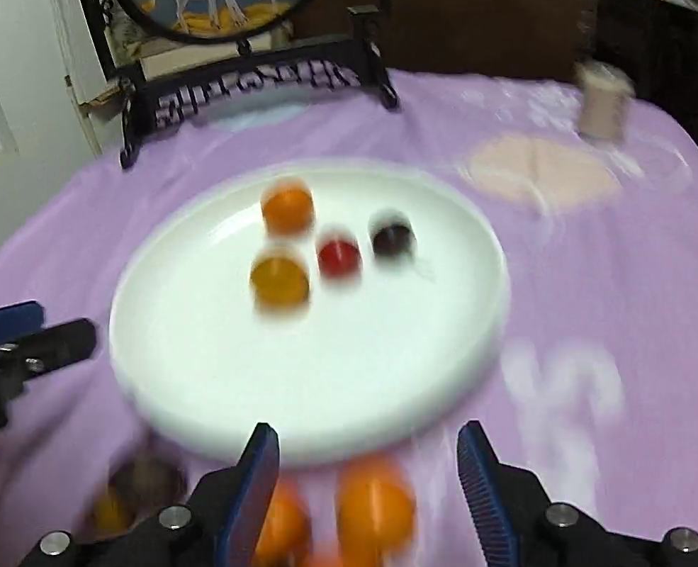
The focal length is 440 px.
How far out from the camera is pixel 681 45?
5.500 ft

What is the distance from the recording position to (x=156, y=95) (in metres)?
0.551

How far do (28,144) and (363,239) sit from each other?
136.9cm

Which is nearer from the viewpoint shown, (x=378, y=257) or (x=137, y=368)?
(x=137, y=368)

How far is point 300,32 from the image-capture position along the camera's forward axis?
45.33 inches

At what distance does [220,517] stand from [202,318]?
220 mm

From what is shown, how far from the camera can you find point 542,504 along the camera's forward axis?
0.248ft

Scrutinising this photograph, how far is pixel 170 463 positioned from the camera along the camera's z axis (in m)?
0.194

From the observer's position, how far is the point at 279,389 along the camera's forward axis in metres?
0.234

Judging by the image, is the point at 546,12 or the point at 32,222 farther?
the point at 546,12

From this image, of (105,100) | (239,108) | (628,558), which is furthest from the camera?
(105,100)

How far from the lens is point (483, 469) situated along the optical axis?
9.0cm

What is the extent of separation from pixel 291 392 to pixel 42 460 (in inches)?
6.93

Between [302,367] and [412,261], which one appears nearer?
[302,367]

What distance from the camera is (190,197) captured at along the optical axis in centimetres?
42.8

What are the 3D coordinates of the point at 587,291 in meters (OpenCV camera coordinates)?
(0.162, 0.003, 0.266)

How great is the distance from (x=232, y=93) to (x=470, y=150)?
356 mm

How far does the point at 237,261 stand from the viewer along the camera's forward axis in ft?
1.058

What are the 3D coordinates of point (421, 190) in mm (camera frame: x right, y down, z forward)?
(55, -72, 326)

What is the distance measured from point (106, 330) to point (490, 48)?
114.6 cm

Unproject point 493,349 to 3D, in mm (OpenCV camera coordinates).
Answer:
(85, 38, 244)

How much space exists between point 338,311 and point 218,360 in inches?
3.17

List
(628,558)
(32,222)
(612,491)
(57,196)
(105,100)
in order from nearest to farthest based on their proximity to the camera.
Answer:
(628,558), (612,491), (32,222), (57,196), (105,100)
